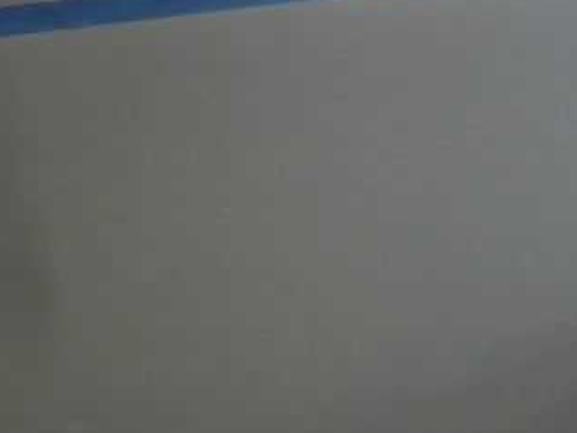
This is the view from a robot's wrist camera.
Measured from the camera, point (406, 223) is 11 in away.
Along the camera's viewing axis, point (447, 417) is 12 in out.
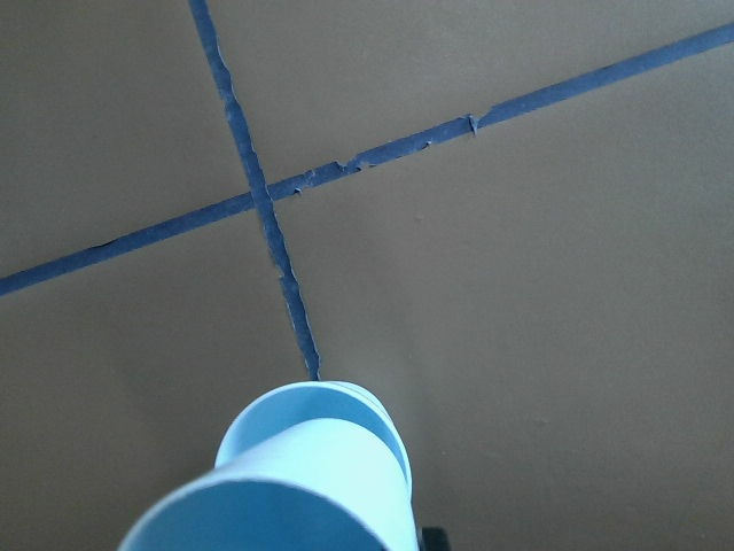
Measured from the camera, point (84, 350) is 12 in away.
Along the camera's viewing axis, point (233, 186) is 12 in out.
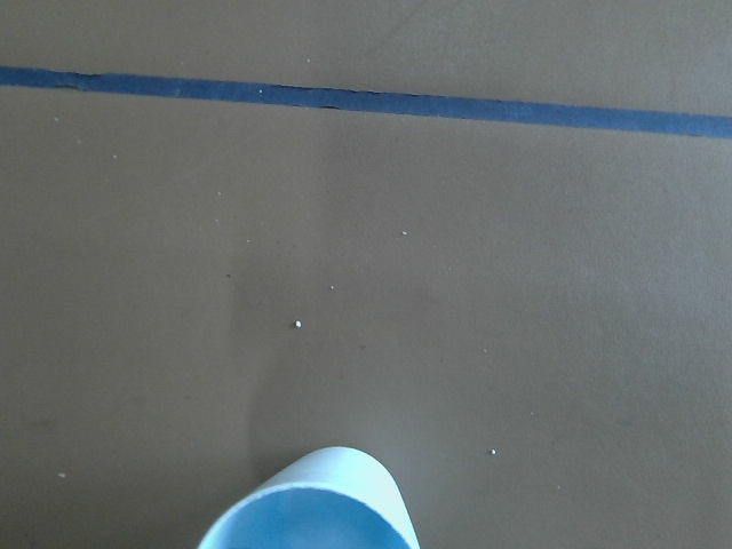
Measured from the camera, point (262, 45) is 10 in away.
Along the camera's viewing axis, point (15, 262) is 10 in out.
